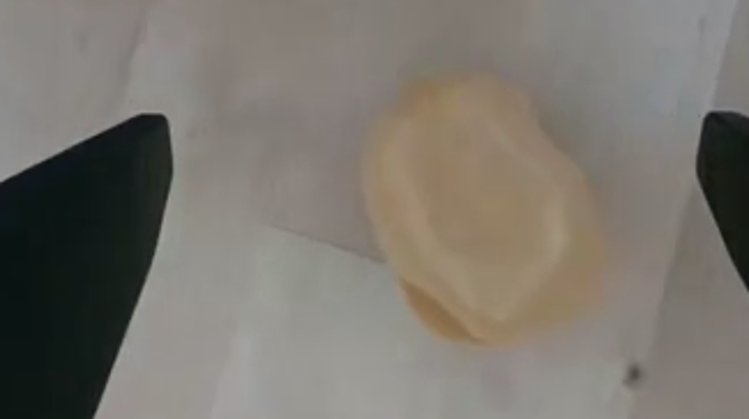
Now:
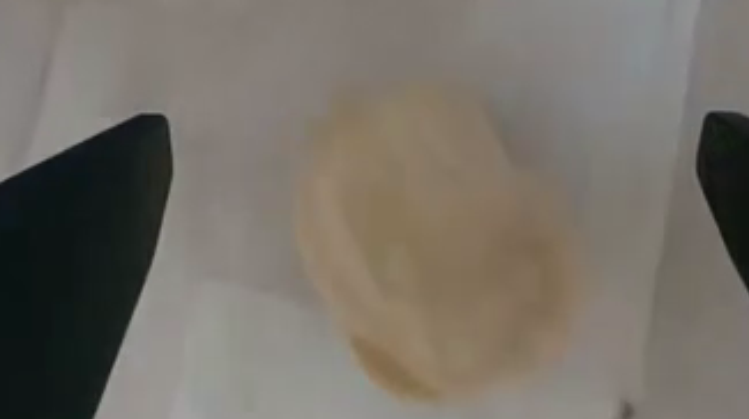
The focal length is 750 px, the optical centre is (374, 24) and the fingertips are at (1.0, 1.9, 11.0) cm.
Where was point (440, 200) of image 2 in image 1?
[489, 175]
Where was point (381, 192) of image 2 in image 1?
[436, 164]
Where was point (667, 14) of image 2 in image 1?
[703, 22]
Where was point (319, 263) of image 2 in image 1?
[379, 218]
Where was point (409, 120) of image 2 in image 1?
[467, 105]
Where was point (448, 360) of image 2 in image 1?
[487, 312]
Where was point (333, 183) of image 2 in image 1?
[396, 152]
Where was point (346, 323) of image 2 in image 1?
[401, 271]
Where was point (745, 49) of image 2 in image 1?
out of view
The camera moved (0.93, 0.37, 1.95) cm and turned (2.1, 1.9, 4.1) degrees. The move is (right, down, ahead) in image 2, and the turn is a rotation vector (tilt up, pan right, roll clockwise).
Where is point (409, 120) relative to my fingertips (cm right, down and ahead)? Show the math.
Match in image 1: (467, 105)
Lens distortion: small
With the camera's turn undone = (467, 105) rotated by (-2.1, -1.9, -4.1) degrees = (449, 127)
Disparity in x = 449 - 409 = 40 px
Pixels from centre = 449 - 374 = 75 px
Depth = (focal length * move right - pixels from centre * move ahead) / disparity = (750 * 0.93 - 75 * 1.95) / 40 = (697.5 - 146.25) / 40 = 551.25 / 40 = 13.8 cm
Right of the camera = (x - centre x) * depth / focal length = (409 - 374) * 13.8 / 750 = 0.6 cm
Down from the camera = (y - centre y) * depth / focal length = (120 - 24) * 13.8 / 750 = 1.8 cm
From the fingertips = (right, down, depth) - fingertips = (0.6, 1.8, 13.8) - (1.0, 1.9, 11.0) = (-0.4, -0.1, 2.8) cm
Between the fingers? no
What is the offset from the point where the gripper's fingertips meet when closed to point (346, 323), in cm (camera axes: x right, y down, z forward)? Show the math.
Match in image 1: (401, 271)
Lens distortion: small
With the camera's turn undone = (401, 271) rotated by (-2.1, -1.9, -4.1) degrees = (395, 300)
Disparity in x = 395 - 346 = 49 px
Pixels from centre = 395 - 374 = 21 px
Depth = (focal length * move right - pixels from centre * move ahead) / disparity = (750 * 0.93 - 21 * 1.95) / 49 = (697.5 - 40.95) / 49 = 656.55 / 49 = 13.4 cm
Right of the camera = (x - centre x) * depth / focal length = (346 - 374) * 13.4 / 750 = -0.5 cm
Down from the camera = (y - centre y) * depth / focal length = (323 - 24) * 13.4 / 750 = 5.3 cm
From the fingertips = (right, down, depth) - fingertips = (-0.5, 5.3, 13.4) - (1.0, 1.9, 11.0) = (-1.5, 3.4, 2.4) cm
Between the fingers? no
